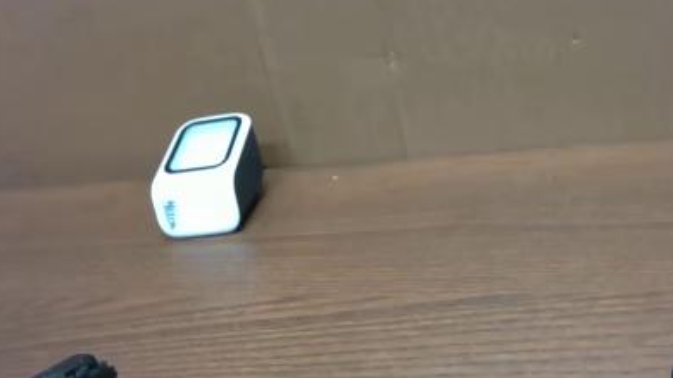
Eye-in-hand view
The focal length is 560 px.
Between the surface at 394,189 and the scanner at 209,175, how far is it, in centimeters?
18.7 centimeters.
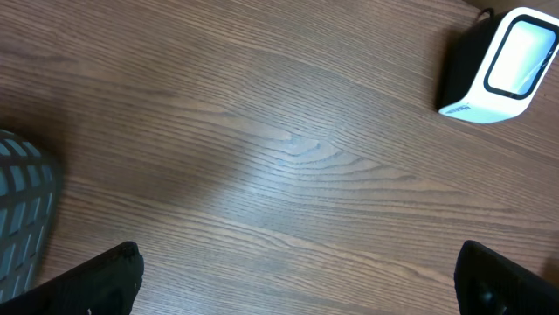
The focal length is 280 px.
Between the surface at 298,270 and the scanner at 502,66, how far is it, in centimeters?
34.5 centimeters.
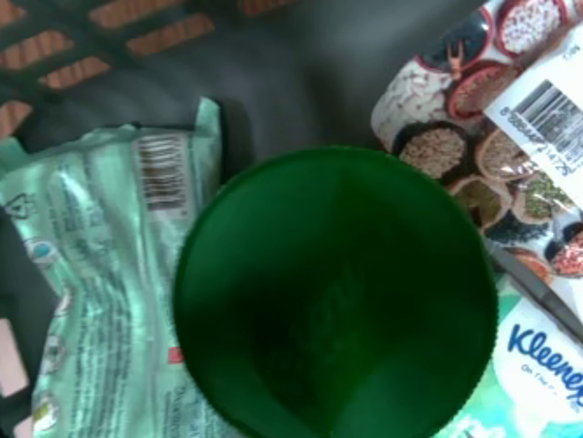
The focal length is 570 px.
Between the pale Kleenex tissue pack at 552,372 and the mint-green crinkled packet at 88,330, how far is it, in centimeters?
14.3 centimeters.
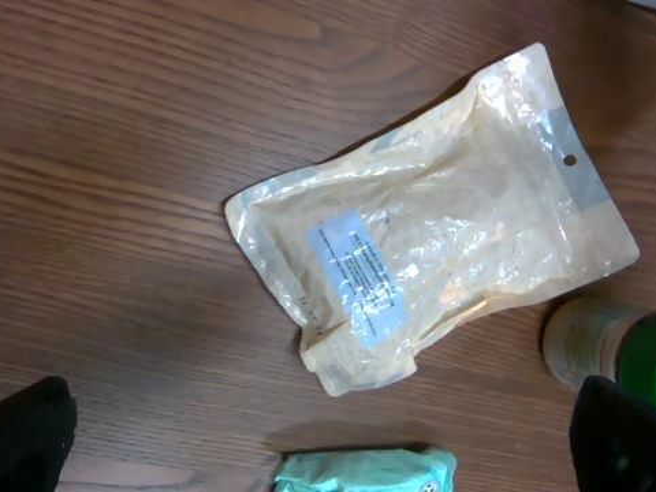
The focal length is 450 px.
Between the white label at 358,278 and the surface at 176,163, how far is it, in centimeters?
12.4 centimeters.
